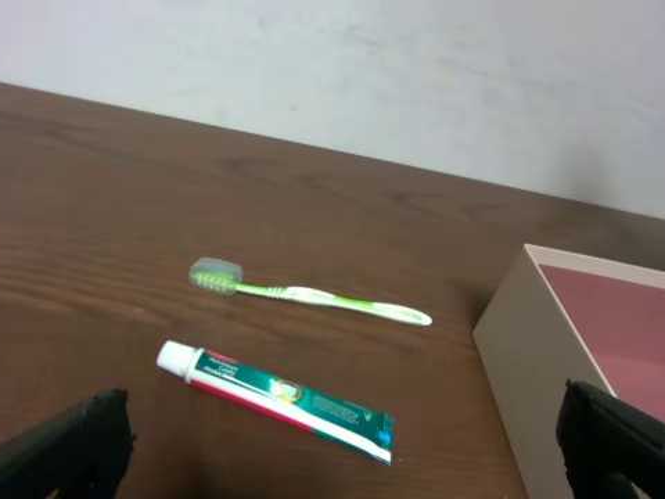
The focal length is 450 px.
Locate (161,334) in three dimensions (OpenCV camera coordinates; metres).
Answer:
(-0.111, 0.056, 0.294)

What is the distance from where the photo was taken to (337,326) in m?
0.338

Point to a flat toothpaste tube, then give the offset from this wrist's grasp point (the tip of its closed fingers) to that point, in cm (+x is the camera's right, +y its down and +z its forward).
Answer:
(279, 399), offset (-3.0, 5.2, 16.2)

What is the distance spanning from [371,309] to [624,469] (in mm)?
282

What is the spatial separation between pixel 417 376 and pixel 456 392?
2.9cm

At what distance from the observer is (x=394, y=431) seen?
0.275 m

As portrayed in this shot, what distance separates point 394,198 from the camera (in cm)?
53.2

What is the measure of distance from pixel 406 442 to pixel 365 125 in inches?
16.46

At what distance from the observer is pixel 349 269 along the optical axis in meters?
0.399

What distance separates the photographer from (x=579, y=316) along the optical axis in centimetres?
35.6

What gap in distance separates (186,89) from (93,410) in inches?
20.91

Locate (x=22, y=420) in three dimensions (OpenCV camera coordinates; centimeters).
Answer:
(-15.9, 8.8, 23.0)

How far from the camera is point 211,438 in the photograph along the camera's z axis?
0.244 metres

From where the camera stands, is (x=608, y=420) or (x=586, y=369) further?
(x=586, y=369)

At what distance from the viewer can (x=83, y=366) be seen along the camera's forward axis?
10.32 inches

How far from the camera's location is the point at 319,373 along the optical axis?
29.8 centimetres

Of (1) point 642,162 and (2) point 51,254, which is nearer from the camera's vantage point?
(2) point 51,254

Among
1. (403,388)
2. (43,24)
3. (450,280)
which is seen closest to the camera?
(403,388)
